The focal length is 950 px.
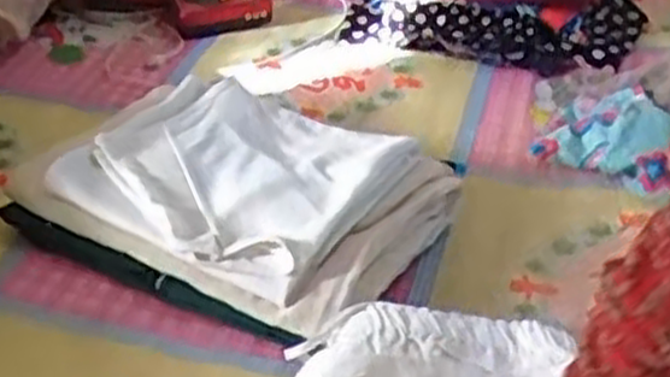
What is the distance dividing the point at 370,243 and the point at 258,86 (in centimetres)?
35.9

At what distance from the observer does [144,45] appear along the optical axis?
3.693 feet

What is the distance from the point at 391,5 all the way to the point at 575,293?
478 mm

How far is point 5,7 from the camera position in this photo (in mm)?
1044

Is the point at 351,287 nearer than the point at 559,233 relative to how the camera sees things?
Yes

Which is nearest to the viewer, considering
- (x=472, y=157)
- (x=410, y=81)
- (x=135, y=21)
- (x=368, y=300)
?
(x=368, y=300)

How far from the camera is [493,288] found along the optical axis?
31.27 inches

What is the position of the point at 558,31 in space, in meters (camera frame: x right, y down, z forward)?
(0.252, -0.178, 1.104)

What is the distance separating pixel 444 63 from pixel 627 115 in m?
0.247

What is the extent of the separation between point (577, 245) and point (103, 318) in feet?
1.320

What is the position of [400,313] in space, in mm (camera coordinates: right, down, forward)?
(47, 91, 702)

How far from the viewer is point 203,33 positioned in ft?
3.735

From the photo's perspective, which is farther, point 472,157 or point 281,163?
point 472,157

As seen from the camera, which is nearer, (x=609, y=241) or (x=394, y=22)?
(x=609, y=241)

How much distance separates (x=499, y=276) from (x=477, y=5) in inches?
15.70

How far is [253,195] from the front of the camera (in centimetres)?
77.0

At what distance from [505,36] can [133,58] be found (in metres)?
0.428

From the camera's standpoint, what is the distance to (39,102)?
1009mm

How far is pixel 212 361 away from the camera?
0.694 m

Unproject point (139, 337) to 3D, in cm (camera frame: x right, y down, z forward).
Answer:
(-14.8, 11.3, 71.0)

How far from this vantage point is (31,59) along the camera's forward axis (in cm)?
107.9

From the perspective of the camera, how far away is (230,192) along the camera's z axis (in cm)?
78.4

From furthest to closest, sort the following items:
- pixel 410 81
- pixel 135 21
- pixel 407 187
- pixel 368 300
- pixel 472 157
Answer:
pixel 135 21, pixel 410 81, pixel 472 157, pixel 407 187, pixel 368 300
